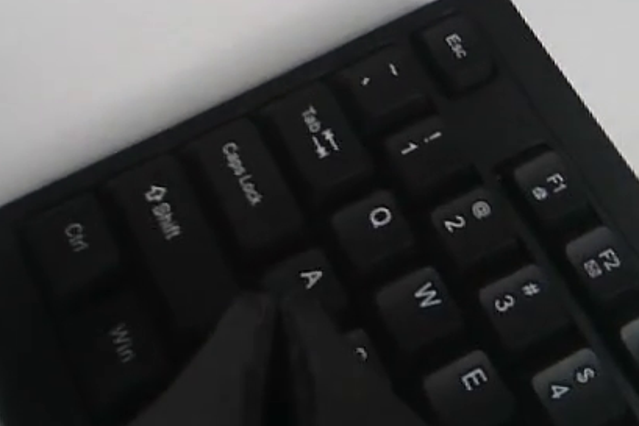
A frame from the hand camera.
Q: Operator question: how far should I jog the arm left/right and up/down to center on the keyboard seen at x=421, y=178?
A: Right 3 cm / up 1 cm.
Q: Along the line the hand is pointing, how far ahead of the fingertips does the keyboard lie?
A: 5 cm.
